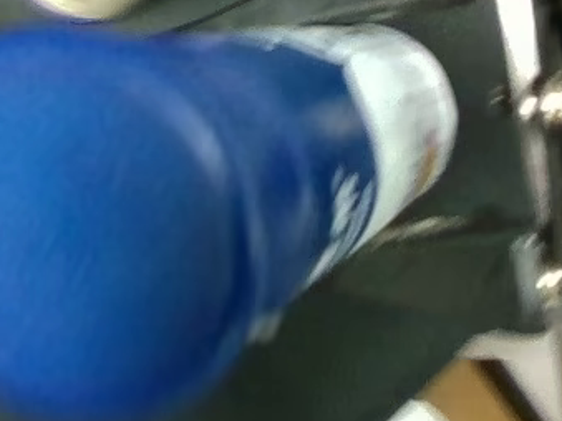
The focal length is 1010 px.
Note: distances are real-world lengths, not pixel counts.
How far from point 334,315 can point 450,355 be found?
6.9cm

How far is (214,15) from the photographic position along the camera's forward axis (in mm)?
413

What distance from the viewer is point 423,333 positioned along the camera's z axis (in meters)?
0.499

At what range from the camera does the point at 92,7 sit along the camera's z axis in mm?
369

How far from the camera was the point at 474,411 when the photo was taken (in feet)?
1.611

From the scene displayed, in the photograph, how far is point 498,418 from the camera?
0.495 meters

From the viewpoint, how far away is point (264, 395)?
1.475ft

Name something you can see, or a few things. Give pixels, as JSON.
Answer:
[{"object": "blue cap", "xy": [68, 212]}]

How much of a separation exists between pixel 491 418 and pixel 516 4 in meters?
0.323

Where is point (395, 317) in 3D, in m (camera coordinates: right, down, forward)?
(0.055, 0.052, 0.492)

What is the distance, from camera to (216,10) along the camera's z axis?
0.422m

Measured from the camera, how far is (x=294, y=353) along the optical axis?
18.14 inches

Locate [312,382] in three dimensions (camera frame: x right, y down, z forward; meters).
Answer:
(0.015, 0.079, 0.464)
